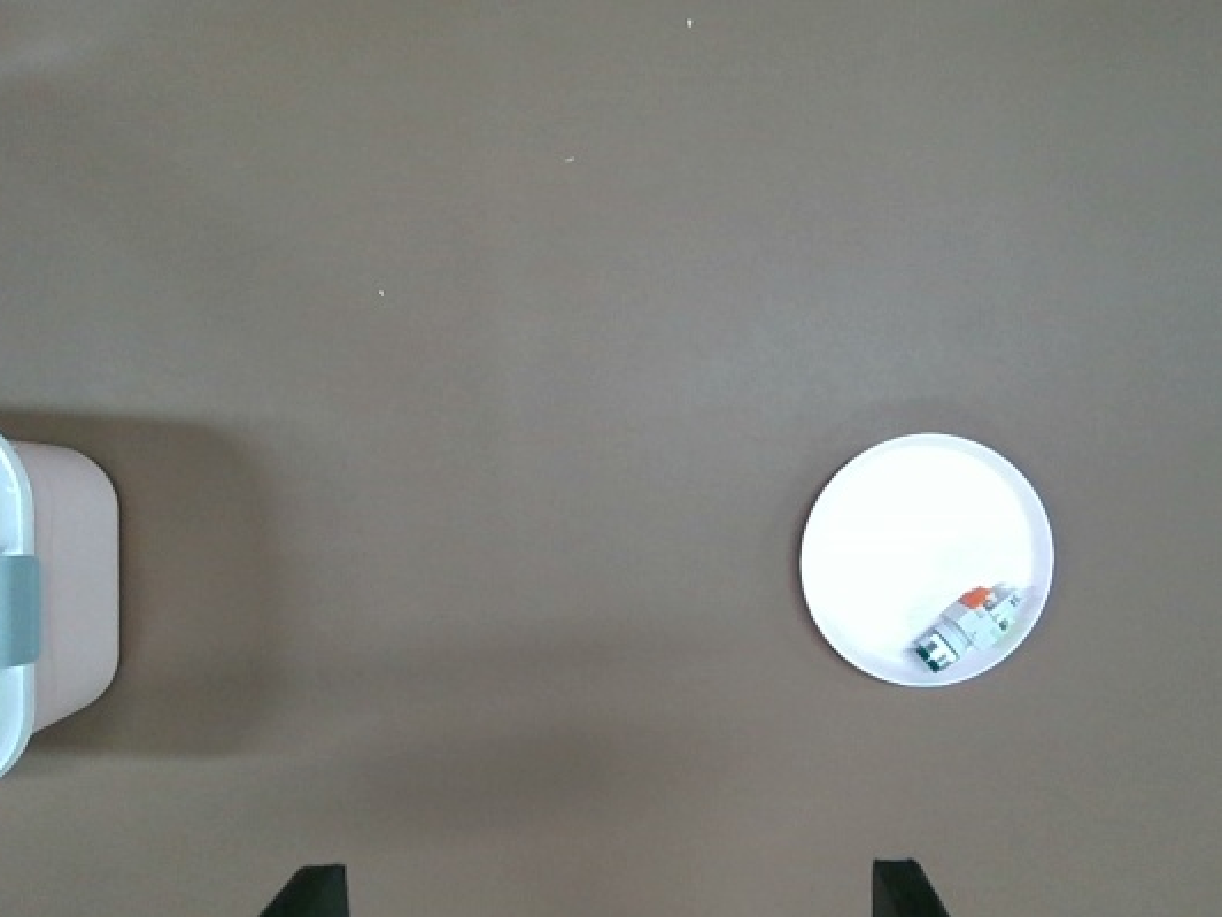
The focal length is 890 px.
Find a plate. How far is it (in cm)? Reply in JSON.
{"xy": [906, 541], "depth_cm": 65.8}
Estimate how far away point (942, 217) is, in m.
0.64
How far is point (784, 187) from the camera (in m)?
0.64
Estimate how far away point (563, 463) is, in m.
0.66
